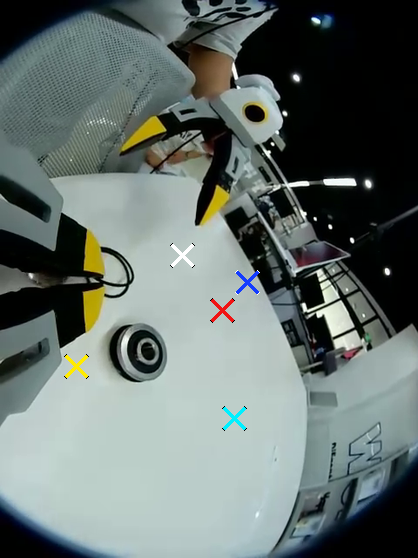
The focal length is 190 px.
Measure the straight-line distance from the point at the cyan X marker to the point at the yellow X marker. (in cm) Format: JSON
{"value_cm": 20.6}
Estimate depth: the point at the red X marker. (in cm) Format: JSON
{"value_cm": 27.5}
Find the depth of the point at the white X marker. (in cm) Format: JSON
{"value_cm": 24.4}
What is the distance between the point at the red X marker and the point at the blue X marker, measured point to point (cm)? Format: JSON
{"value_cm": 19.3}
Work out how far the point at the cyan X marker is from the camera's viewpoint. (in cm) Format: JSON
{"value_cm": 18.9}
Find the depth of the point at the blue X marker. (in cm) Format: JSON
{"value_cm": 44.2}
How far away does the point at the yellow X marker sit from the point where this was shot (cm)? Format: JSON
{"value_cm": 8.9}
